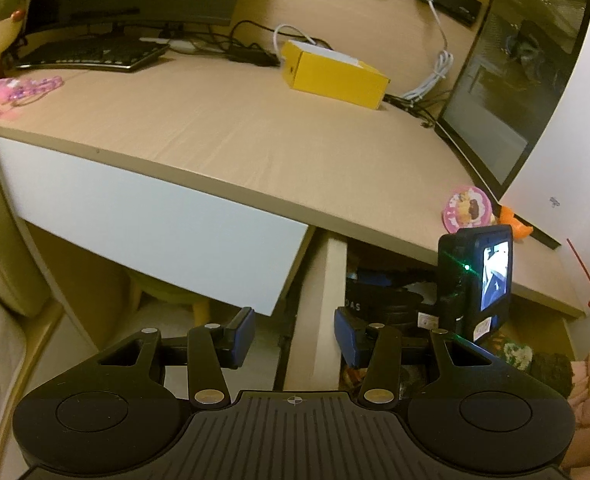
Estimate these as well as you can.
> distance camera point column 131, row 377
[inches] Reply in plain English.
The range from the camera to point column 131, row 377 is 2.4 inches.
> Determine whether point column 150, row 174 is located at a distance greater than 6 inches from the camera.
yes
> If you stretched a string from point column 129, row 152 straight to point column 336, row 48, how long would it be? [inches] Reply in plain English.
The vector from point column 129, row 152 to point column 336, row 48 has a length of 22.7 inches.
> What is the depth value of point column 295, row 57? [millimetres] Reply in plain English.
The distance between the lens and point column 295, row 57 is 453 millimetres.
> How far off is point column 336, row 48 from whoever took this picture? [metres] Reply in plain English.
Along the camera's viewing axis, point column 336, row 48 is 0.582 metres out.
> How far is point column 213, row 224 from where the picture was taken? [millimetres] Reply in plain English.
Measured from the camera, point column 213, row 224 is 257 millimetres away.
